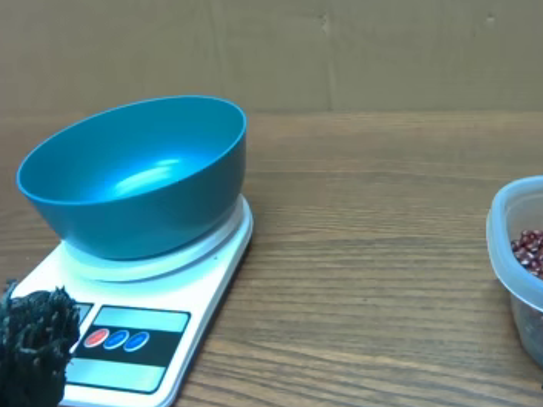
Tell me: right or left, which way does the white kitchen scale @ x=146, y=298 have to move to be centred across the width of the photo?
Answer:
Right.
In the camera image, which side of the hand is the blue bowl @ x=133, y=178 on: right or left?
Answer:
Left.
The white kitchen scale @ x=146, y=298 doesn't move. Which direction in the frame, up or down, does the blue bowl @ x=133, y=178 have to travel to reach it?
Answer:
Down.
